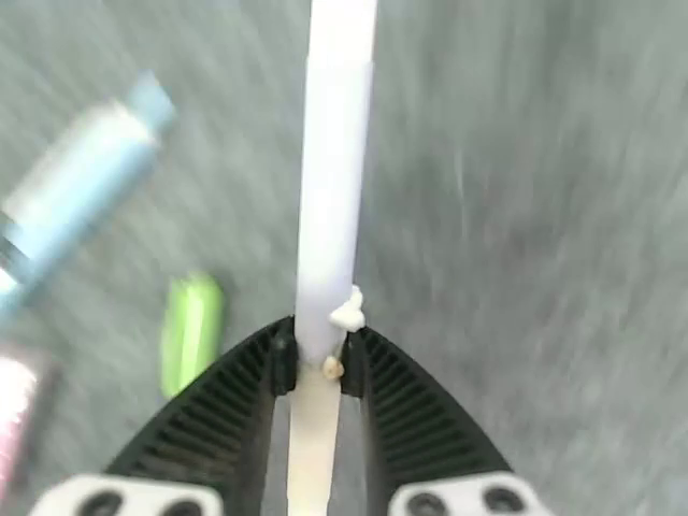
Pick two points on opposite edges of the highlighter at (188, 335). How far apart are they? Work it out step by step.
Actual size ≈ 2.0 cm
Edge pixels: (162, 332), (219, 340)
Size in the image = √((219 − 162)² + (340 − 332)²) = 58 px
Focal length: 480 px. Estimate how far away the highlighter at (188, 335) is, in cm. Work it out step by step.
Distance from the camera = focal length × actual size / size in the image = 480 × 2.0 / 58 = 16.6 cm
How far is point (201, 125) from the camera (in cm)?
15.4
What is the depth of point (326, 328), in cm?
12.0
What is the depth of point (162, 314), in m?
0.166
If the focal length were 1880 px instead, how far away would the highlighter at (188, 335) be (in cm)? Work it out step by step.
Distance from the camera = focal length × actual size / size in the image = 1880 × 2.0 / 58 = 64.8 cm
